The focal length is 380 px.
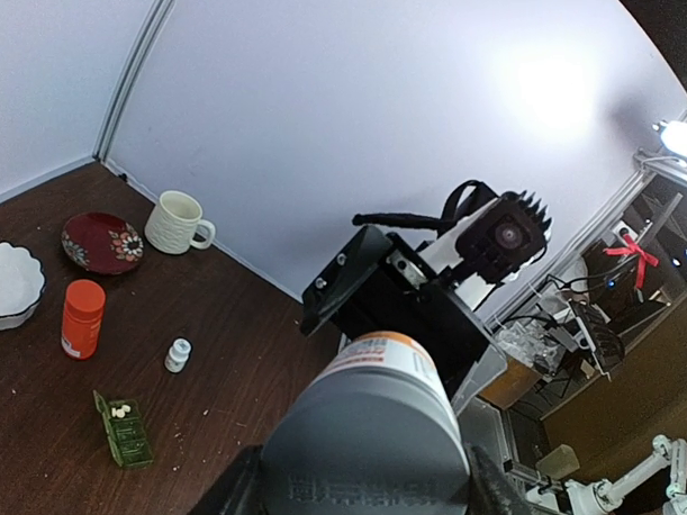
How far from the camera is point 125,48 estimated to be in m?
0.631

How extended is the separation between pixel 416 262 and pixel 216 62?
2.215 feet

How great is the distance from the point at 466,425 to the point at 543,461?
2.170 metres

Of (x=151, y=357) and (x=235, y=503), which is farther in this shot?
(x=151, y=357)

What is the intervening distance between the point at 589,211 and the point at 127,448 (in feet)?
3.041

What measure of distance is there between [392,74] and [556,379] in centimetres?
391.0

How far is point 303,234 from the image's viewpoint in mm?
822

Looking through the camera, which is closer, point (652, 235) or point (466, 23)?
point (652, 235)

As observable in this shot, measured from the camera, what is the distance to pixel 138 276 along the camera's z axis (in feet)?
1.958

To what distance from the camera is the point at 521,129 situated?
0.658 m

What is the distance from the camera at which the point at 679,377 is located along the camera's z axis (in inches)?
68.96

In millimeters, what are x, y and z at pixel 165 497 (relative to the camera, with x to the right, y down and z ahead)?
(-219, 286, 360)

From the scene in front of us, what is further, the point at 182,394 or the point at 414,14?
the point at 414,14

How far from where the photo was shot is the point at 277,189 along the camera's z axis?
0.785 meters

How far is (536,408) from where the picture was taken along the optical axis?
2.899 meters

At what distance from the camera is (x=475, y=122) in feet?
2.195

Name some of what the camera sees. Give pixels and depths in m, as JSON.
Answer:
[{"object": "red plate", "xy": [101, 241], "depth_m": 0.587}, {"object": "cap", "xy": [365, 452], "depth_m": 0.076}]

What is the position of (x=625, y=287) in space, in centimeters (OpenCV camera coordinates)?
(52.6, 5.1, 57.1)
